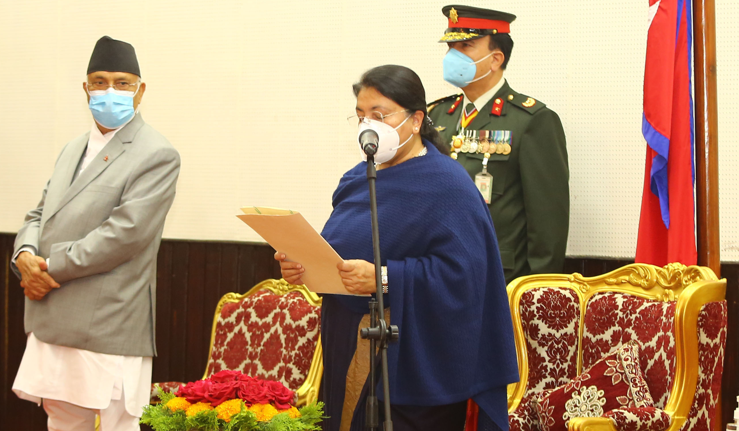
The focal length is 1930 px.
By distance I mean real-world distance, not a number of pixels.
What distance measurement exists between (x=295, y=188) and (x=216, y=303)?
2.14 ft

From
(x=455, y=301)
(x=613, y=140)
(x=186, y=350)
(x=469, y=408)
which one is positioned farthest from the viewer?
(x=186, y=350)

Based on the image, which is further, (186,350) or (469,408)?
(186,350)

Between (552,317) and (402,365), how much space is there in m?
1.14

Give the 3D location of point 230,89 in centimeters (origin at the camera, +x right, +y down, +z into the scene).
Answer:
(-61, -55, 843)

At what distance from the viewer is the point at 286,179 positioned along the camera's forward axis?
816cm

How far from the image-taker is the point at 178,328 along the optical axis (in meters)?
8.50

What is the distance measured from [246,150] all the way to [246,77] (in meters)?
0.32

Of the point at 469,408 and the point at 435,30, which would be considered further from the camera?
the point at 435,30

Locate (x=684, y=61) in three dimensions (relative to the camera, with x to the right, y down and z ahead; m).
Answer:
(1.04, -0.50, 6.44)

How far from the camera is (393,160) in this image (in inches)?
201

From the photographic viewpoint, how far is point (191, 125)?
8.59m

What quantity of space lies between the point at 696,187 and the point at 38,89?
12.7 ft

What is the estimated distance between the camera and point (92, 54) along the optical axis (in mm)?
6866

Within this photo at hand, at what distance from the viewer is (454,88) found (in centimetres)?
761

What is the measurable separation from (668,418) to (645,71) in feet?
4.83

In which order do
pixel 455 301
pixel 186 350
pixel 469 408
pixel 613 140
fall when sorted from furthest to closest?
pixel 186 350 → pixel 613 140 → pixel 469 408 → pixel 455 301

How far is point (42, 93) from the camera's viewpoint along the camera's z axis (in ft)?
30.3

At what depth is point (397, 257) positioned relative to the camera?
506cm

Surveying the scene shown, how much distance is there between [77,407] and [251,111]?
2426mm

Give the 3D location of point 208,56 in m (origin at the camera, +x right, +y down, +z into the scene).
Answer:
(-0.71, -0.70, 8.53)

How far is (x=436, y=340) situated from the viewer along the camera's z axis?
4981mm

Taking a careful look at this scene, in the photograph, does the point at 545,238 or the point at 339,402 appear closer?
the point at 339,402
